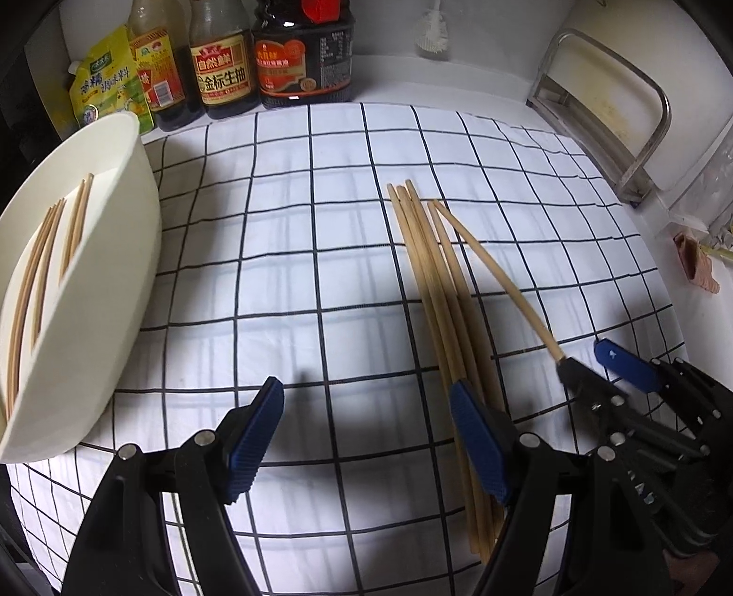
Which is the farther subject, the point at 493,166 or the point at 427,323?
the point at 493,166

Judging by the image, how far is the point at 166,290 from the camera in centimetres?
15.0

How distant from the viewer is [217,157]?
20.0 centimetres

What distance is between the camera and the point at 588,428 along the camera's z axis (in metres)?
0.127

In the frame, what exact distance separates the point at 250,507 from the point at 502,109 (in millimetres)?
469

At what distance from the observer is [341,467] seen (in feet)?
0.387

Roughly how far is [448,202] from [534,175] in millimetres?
110

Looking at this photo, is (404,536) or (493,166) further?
(493,166)

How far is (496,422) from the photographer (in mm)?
82

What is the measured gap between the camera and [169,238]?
16.8 centimetres

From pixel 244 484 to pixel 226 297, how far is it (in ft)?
0.362

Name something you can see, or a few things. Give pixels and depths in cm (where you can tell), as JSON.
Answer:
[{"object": "white bin", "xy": [111, 293]}, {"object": "checked cloth", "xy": [284, 254], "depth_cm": 16.5}, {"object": "steel rack", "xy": [650, 110]}]

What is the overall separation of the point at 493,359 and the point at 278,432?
11.9 centimetres

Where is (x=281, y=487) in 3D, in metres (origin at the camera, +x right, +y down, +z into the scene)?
(-0.040, 0.089, 0.111)

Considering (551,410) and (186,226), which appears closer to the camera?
(551,410)

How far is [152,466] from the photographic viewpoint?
2.37 inches

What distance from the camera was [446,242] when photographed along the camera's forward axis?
0.176 metres

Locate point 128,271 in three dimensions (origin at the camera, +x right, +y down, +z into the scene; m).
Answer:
(-0.120, -0.014, 0.109)
